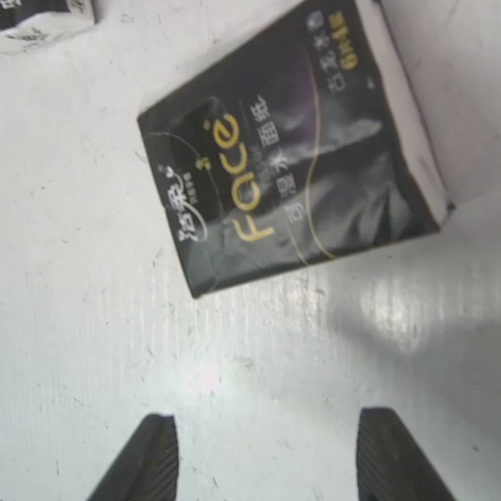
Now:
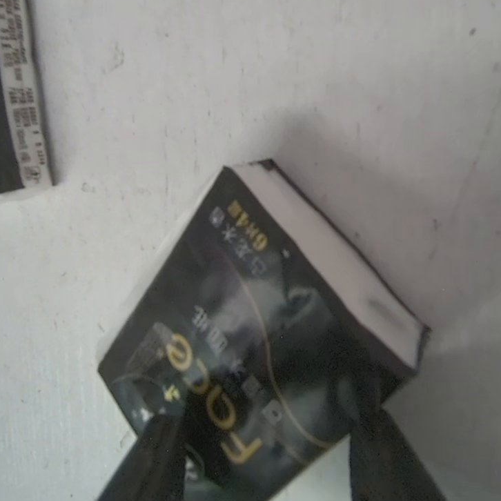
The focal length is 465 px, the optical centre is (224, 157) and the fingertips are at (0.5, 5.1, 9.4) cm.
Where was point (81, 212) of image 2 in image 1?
[121, 45]
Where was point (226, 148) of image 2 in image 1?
out of view
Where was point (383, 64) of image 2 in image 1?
out of view
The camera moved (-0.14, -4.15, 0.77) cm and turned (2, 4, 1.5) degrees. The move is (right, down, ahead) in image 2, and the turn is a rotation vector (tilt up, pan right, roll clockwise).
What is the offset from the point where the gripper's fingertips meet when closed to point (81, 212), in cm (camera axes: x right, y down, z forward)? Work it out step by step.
In image 1: (121, 45)
Lens distortion: small
Without the rotation = (121, 45) rotated by (-2, -4, -1.5) degrees = (85, 63)
Shift in y = 63 - 212 = -149 px
Pixels from centre = 63 - 157 = -94 px
Depth = (focal length * move down - pixels from centre * move ahead) / shift = (465 * (-4.15) - (-94) * 0.77) / (-149) = (-1929.75 - (-72.38)) / (-149) = -1857.37 / (-149) = 12.5 cm
Right of the camera = (x - centre x) * depth / focal length = (81 - 224) * 12.5 / 465 = -3.8 cm
Down from the camera = (y - centre y) * depth / focal length = (212 - 157) * 12.5 / 465 = 1.5 cm
Offset = (right, down, depth) - fingertips = (-3.8, 1.5, 12.5) - (0.5, 5.1, 9.4) = (-4.3, -3.6, 3.1) cm
Between the fingers? no
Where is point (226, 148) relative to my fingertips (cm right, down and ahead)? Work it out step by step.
In image 1: out of view, so can't triangulate
Depth: about 10.6 cm
Right of the camera = (x - centre x) * depth / focal length = (226 - 224) * 10.6 / 465 = 0.0 cm
Down from the camera = (y - centre y) * depth / focal length = (148 - 157) * 10.6 / 465 = -0.2 cm
Offset = (right, down, depth) - fingertips = (0.0, -0.2, 10.6) - (0.5, 5.1, 9.4) = (-0.5, -5.3, 1.2) cm
Between the fingers? no
